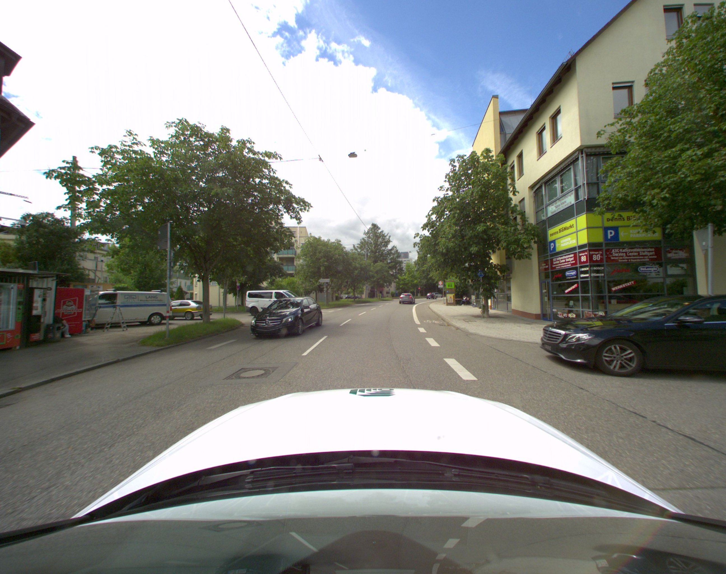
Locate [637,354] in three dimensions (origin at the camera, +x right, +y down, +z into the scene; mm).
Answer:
(4764, 1200, 4807)

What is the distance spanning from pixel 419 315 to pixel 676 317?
1502cm

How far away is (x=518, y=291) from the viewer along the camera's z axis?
1778 centimetres

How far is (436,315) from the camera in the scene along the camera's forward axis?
20176 mm

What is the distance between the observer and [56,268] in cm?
1470

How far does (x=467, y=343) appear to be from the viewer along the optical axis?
823cm

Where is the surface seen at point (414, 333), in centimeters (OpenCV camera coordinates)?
(181, 184, 1049)

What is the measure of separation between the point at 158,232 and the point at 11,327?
15.4 ft

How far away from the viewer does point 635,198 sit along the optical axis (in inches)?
315

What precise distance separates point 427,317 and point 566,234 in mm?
8853

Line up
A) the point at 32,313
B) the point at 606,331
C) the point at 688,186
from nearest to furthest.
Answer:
the point at 606,331 → the point at 688,186 → the point at 32,313

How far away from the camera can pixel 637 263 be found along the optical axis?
1148 centimetres

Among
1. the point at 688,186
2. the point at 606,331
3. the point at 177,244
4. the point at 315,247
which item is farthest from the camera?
the point at 315,247

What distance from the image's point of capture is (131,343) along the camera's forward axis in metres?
9.76

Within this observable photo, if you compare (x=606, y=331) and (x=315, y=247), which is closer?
(x=606, y=331)

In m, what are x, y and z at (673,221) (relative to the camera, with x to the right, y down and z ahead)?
(9.01, -1.86, 8.01)

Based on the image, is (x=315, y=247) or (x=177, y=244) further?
(x=315, y=247)

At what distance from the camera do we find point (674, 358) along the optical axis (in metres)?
4.64

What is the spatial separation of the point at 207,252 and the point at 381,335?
9649mm

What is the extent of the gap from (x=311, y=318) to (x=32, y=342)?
8.76m

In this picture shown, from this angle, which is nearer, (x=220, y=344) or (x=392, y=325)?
(x=220, y=344)

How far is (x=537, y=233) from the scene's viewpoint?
50.8 ft

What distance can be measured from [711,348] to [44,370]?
13.4m
